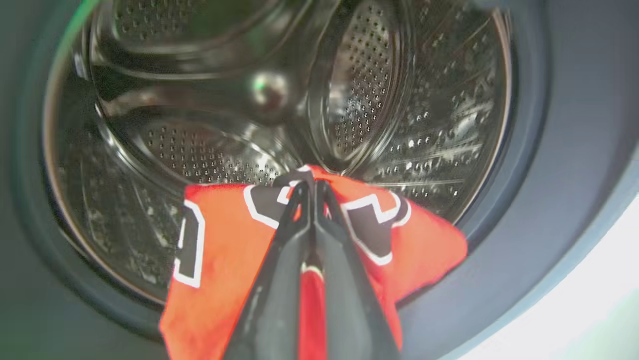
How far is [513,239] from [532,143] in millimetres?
84

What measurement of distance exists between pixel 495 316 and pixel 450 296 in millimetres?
40

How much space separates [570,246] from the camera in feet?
0.555

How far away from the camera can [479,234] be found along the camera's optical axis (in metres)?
0.240

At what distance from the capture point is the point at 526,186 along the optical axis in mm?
199

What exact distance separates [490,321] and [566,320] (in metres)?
0.095

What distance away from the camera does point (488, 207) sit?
9.56 inches

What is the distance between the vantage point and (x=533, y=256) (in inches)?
7.60

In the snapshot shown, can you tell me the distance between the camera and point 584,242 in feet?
0.527

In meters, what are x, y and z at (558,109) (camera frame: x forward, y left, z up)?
(0.157, -0.160, 0.043)

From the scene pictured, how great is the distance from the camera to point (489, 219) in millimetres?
236

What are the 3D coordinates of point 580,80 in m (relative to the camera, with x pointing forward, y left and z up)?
(0.136, -0.154, 0.055)

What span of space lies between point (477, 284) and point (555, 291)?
0.186 ft

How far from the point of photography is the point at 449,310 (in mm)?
228

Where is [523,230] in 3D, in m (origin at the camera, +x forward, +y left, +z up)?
(0.202, -0.172, -0.047)

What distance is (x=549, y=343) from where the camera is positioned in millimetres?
230
